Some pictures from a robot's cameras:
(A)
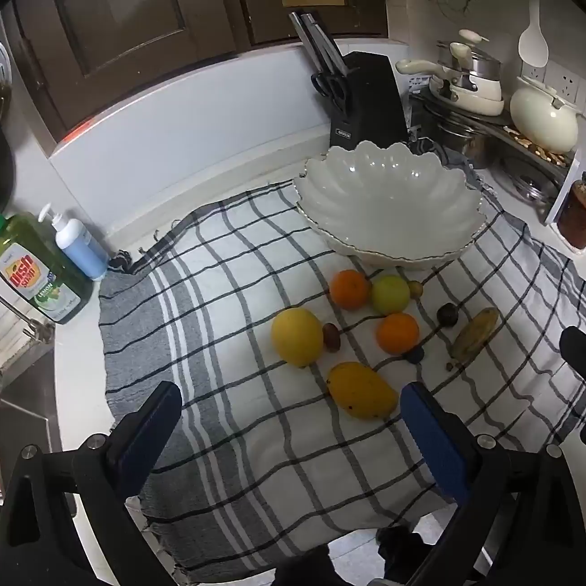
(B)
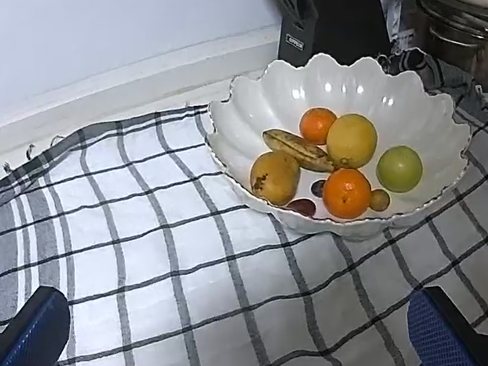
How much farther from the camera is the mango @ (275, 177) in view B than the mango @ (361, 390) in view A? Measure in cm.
15.5

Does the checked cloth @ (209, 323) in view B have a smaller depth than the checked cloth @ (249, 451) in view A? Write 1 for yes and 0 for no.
0

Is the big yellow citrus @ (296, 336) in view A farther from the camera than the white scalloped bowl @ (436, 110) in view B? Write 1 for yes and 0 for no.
0

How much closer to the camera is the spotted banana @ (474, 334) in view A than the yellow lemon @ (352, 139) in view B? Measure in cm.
16.8

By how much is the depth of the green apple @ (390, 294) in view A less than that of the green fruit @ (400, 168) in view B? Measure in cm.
11.1

